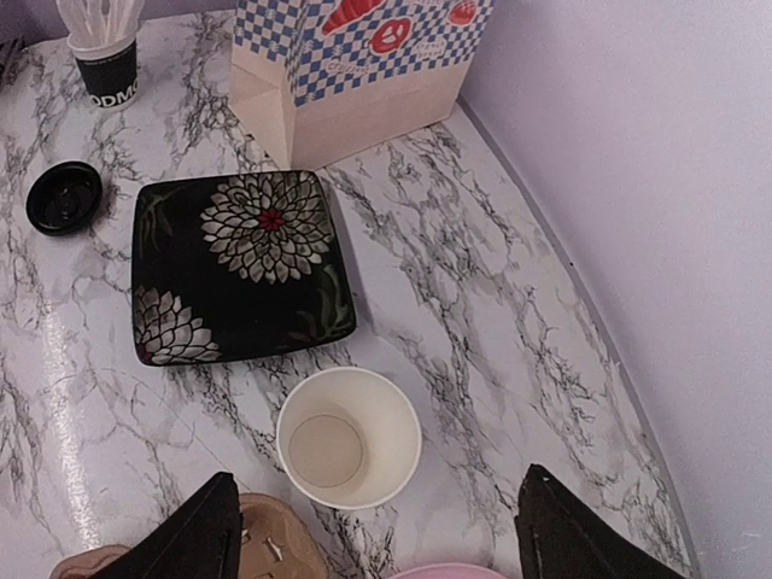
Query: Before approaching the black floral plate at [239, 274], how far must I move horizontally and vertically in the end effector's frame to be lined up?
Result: 13 centimetres left; 6 centimetres down
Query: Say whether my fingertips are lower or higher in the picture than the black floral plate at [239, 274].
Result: Lower
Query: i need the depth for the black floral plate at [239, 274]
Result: 37 centimetres
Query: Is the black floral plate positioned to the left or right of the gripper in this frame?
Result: Left
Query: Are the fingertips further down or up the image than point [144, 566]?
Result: Up
